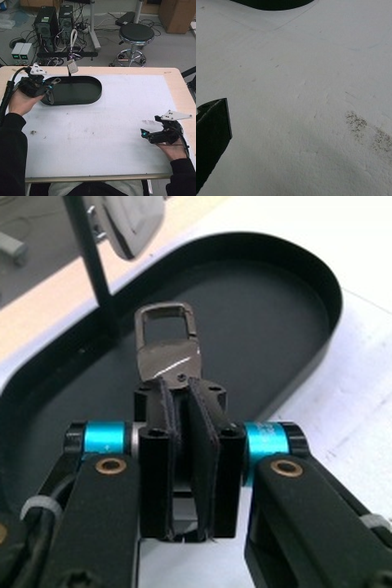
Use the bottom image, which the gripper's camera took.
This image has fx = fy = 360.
[request] What depth does the camera see the thin black post at pixel (90,260) at?
[reply] Roughly 23 centimetres from the viewpoint.
[request] Which is the closer of the two, the black oval tray at pixel (274,318) or the surface at (7,437)?
[reply] The surface at (7,437), I think.
[request] What's the 3D distance the thin black post at pixel (90,260) to the black oval tray at pixel (274,318)?
[reply] Estimated: 15 centimetres.
[request] Compared with the surface at (291,299), is the surface at (371,409) closer to the camera? True or false?
[reply] true
[request] From this vantage point, how far off is the surface at (226,337)?
[reply] 30 centimetres.
